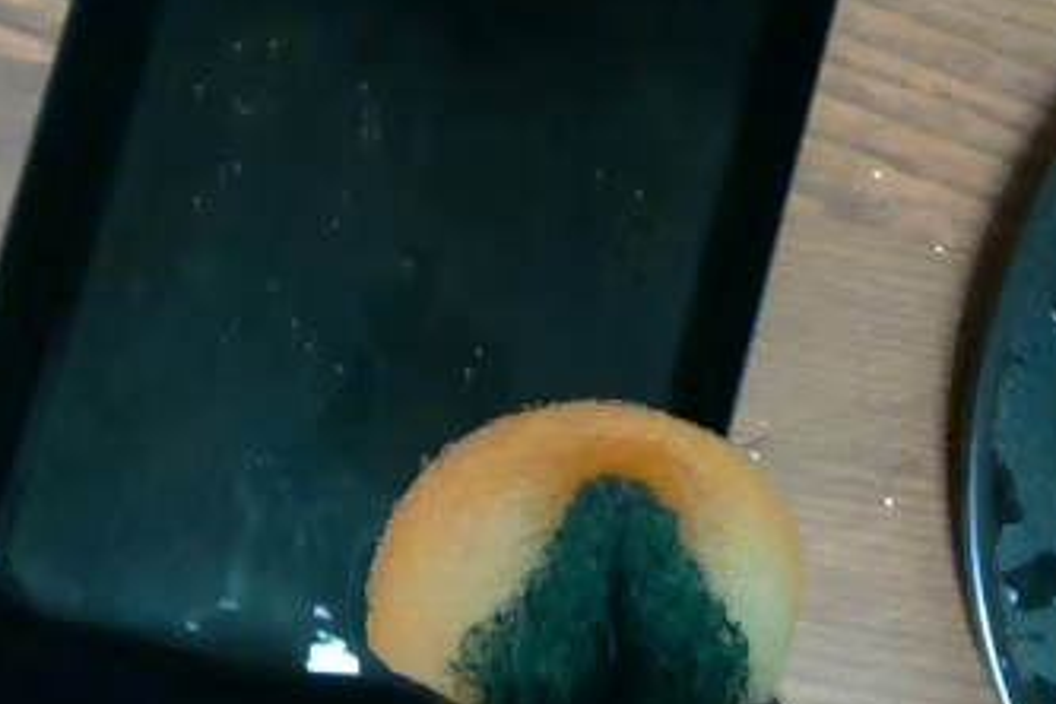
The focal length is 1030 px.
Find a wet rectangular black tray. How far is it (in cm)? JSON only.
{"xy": [394, 217], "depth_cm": 29.6}
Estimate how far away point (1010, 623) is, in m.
0.33
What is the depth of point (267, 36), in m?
0.29
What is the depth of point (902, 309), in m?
0.33
